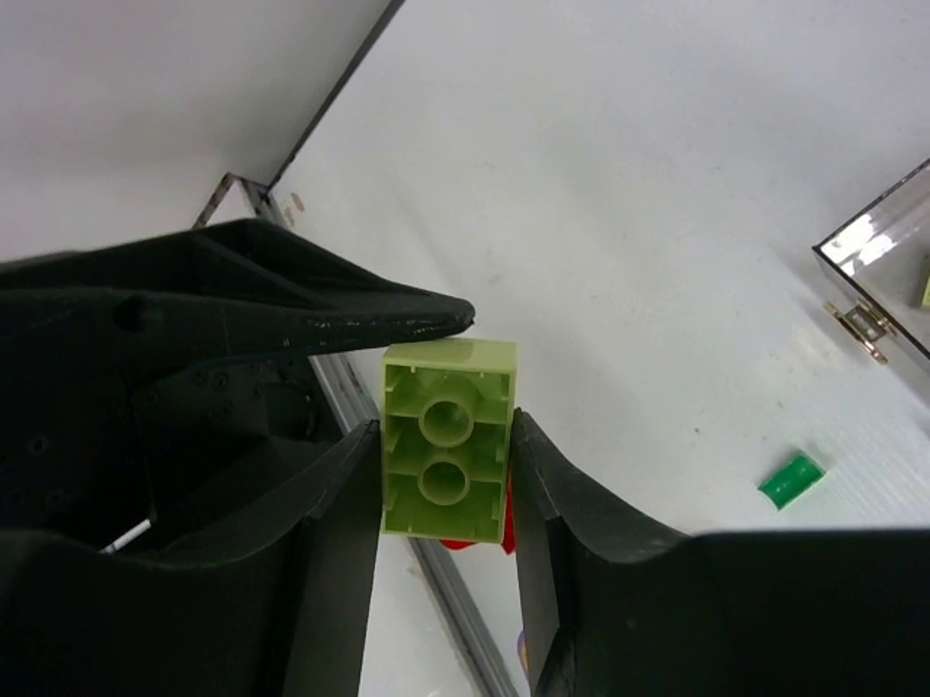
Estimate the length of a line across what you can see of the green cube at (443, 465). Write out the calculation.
Actual size ≈ 4.8 cm
Endpoints: (440, 536), (451, 340)
Size in the image = √((451 − 440)² + (536 − 340)²) = 196 px
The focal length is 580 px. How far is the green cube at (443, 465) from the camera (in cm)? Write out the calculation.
Depth = focal length × actual size ÷ size in the image = 580 × 4.8 ÷ 196 = 14.2 cm
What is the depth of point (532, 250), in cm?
42.8
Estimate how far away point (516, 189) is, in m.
0.440
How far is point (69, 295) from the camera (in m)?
0.116
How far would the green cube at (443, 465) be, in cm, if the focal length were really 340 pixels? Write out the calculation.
Depth = focal length × actual size ÷ size in the image = 340 × 4.8 ÷ 196 = 8.3 cm
